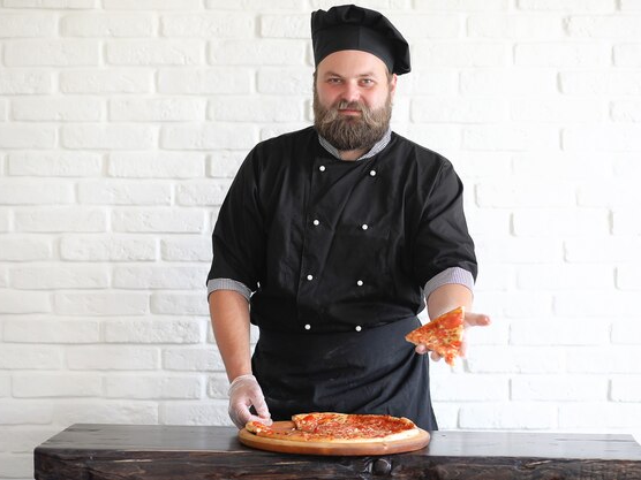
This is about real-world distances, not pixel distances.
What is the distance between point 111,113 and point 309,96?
0.73m

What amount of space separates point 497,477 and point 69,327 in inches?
72.4

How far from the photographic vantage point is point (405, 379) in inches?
116

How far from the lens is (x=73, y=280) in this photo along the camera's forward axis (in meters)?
3.51

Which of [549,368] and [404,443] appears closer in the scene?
[404,443]

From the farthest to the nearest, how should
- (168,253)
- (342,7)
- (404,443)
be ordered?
(168,253) → (342,7) → (404,443)

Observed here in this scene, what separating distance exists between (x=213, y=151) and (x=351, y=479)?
5.13 ft

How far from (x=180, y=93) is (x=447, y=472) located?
1810 millimetres

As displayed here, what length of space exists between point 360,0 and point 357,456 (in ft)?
5.84

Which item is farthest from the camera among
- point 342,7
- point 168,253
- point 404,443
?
point 168,253

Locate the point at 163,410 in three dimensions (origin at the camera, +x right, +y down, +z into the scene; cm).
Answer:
(-57, 62, 348)

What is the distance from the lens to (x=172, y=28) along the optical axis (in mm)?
3466

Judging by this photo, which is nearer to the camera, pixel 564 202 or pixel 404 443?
pixel 404 443

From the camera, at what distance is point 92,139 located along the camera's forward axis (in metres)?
3.50

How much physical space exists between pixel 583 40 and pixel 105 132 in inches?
69.2

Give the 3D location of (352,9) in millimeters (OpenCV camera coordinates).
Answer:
(98, -711, 2952)

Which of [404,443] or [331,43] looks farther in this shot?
[331,43]

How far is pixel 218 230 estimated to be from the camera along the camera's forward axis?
3065mm

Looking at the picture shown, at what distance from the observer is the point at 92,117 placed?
138 inches

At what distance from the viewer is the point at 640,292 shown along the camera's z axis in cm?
343

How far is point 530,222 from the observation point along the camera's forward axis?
11.3ft

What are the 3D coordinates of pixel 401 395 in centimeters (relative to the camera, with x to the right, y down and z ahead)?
(25, 47, 289)

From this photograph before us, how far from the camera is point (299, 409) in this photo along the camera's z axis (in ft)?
9.35
